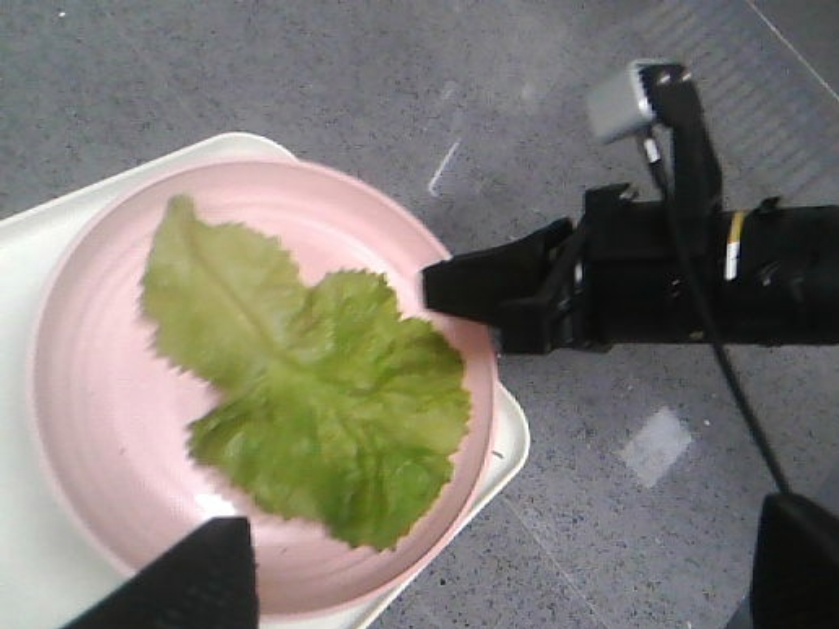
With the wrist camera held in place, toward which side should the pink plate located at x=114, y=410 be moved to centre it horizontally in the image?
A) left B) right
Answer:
B) right
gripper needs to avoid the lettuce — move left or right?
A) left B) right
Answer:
B) right
